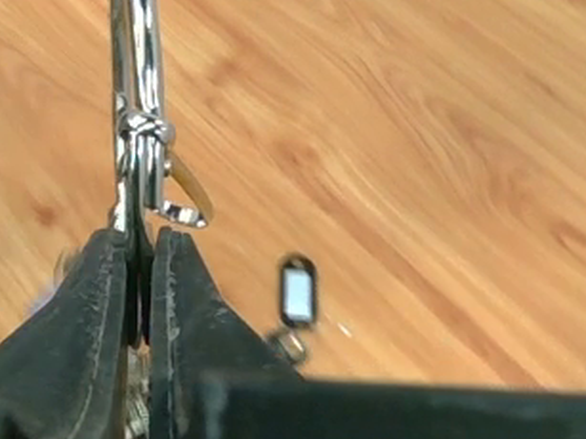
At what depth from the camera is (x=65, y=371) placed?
8.2cm

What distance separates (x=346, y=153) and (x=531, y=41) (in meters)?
0.17

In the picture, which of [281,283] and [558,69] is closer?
[281,283]

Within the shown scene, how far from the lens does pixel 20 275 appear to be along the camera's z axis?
492 millimetres

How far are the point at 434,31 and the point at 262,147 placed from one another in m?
0.17

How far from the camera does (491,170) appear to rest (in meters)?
0.56

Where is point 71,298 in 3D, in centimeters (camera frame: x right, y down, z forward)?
(-2.9, 1.0, 10.5)

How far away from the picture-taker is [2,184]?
1.722 feet

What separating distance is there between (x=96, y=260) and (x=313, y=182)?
0.43 metres

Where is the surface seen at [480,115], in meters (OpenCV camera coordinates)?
(0.123, -0.071, 0.581)

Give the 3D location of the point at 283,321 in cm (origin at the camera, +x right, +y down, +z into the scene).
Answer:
(-0.8, 5.9, 49.0)

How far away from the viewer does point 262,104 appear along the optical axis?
574mm

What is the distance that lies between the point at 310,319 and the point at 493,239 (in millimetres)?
127

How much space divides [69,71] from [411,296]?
28.4 cm

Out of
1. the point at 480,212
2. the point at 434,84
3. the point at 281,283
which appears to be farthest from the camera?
the point at 434,84

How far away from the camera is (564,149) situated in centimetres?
57.2

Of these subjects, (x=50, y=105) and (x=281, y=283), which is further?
(x=50, y=105)

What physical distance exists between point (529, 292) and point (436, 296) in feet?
0.18

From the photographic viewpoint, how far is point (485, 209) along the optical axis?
54.2 cm

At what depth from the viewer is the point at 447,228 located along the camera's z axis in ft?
1.75

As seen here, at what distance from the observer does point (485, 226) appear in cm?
53.7

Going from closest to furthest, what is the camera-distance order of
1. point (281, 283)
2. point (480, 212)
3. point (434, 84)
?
point (281, 283), point (480, 212), point (434, 84)

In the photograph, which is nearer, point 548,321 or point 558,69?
point 548,321
